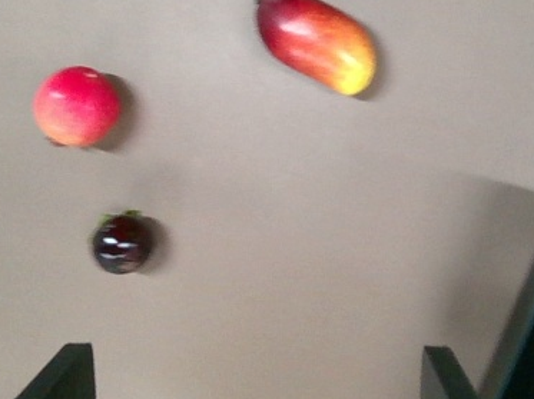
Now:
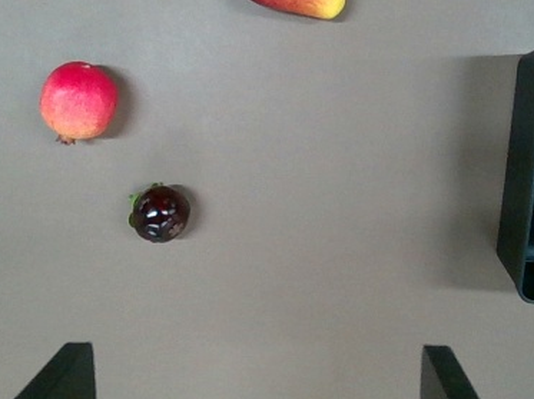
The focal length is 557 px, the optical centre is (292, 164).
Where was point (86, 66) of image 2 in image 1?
[92, 75]
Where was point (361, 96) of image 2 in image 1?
[364, 188]
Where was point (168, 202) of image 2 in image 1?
[132, 235]
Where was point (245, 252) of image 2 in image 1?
[198, 310]
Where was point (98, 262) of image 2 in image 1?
[60, 268]
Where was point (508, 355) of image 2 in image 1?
out of view
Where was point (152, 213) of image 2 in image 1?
[112, 241]
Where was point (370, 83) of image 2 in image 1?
[377, 177]
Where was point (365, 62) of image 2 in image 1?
[379, 152]
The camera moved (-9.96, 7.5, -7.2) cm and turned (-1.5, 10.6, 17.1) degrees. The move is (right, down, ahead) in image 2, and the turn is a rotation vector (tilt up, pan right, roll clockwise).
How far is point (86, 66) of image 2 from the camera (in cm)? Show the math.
Match in image 1: (92, 75)
Lens distortion: small
Without the rotation = (92, 75) rotated by (1.5, -10.6, -17.1) degrees = (-56, 136)
Parallax in x = -56 - 86 = -142 px
Pixels from centre = -56 - 292 = -348 px
Depth = (focal length · move right - pixels from centre · move ahead) / parallax = (557 · (-9.96) - (-348) · (-7.2)) / (-142) = (-5547.72 - 2505.6) / (-142) = -8053.32 / (-142) = 56.7 cm
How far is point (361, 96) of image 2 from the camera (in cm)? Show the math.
Match in image 1: (364, 188)
Lens distortion: small
Without the rotation = (364, 188) rotated by (1.5, -10.6, -17.1) degrees = (264, 167)
Parallax in x = 264 - 361 = -97 px
Pixels from centre = 264 - 292 = -28 px
Depth = (focal length · move right - pixels from centre · move ahead) / parallax = (557 · (-9.96) - (-28) · (-7.2)) / (-97) = (-5547.72 - 201.6) / (-97) = -5749.32 / (-97) = 59.3 cm
